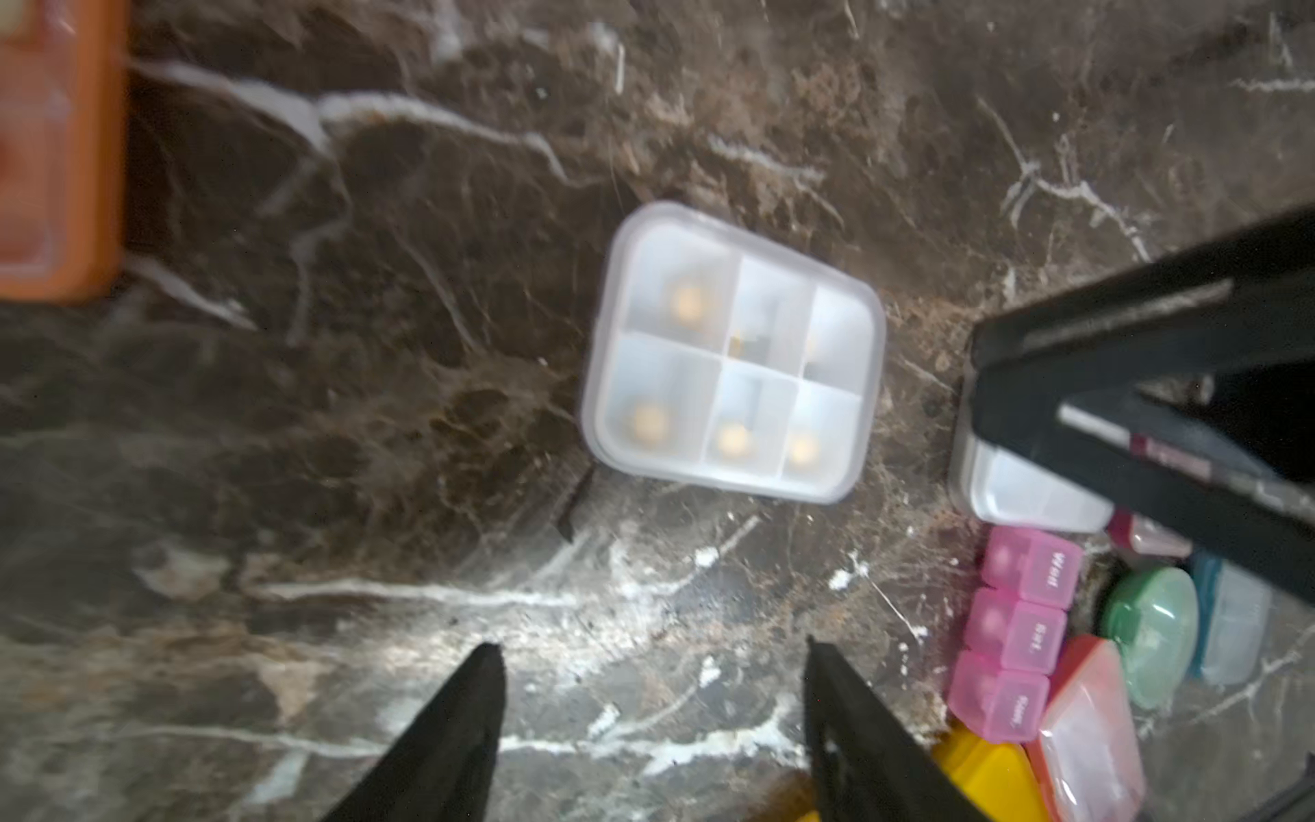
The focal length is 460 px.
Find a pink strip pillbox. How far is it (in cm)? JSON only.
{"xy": [1017, 632], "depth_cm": 19.7}
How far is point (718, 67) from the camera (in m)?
0.146
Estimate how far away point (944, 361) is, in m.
0.198
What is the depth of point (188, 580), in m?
0.107
